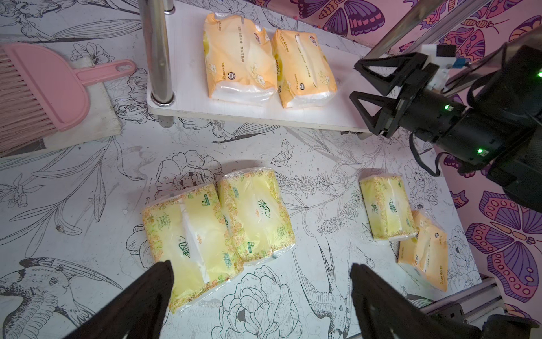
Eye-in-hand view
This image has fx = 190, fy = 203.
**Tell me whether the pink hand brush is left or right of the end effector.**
Left

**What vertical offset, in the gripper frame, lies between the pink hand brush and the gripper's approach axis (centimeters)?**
5.1 cm up

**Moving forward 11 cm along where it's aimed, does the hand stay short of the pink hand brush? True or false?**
True

